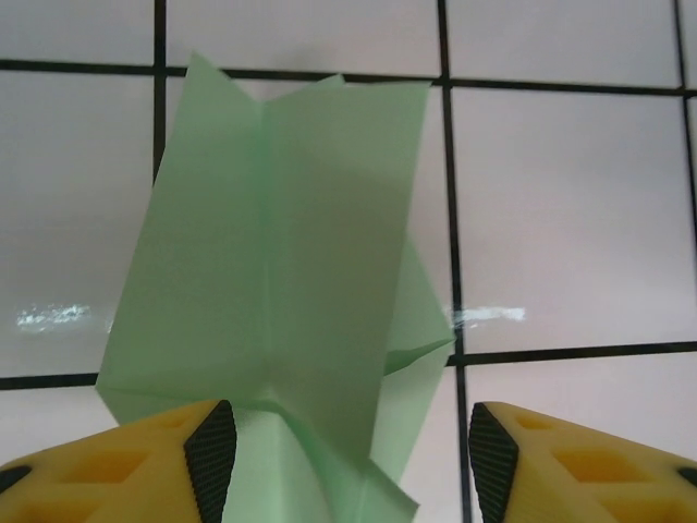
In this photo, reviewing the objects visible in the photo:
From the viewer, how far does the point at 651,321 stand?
0.530 feet

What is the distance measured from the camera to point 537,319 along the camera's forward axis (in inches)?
6.11

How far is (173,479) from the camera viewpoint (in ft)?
0.213

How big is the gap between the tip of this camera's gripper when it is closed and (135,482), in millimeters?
46

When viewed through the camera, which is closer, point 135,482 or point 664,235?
point 135,482

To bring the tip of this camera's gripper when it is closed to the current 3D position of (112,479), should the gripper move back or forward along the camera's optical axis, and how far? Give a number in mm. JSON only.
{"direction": "back", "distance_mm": 22}

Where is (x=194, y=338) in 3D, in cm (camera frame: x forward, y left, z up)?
(13.4, 4.7, -2.3)

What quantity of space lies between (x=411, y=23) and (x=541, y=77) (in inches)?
2.12

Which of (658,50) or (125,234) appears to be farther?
(658,50)

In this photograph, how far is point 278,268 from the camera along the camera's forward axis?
0.142m

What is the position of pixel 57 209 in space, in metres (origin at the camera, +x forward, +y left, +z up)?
(0.136, 0.092, 0.017)

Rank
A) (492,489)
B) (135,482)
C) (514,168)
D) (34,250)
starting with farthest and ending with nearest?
1. (514,168)
2. (34,250)
3. (492,489)
4. (135,482)

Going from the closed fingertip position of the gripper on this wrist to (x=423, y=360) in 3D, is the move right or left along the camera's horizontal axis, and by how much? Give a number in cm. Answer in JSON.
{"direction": "right", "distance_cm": 2.5}

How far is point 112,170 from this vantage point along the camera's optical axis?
139mm

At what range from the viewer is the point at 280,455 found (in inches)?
5.42

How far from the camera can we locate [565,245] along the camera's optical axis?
15.9 cm

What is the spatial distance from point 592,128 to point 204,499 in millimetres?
176

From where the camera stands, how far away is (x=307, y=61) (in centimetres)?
15.0

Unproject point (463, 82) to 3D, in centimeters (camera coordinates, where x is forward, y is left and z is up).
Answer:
(15.8, -4.3, 6.7)

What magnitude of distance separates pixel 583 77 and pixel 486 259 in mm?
83

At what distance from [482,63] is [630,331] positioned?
0.114 meters

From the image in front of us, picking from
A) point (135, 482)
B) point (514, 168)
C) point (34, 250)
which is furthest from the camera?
point (514, 168)

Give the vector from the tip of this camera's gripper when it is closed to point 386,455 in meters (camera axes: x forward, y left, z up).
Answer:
(0.050, -0.012, -0.030)

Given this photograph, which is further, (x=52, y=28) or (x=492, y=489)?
(x=52, y=28)

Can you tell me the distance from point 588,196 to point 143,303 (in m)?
0.161

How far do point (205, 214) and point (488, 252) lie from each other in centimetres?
9.8

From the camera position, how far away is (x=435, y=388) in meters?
0.148
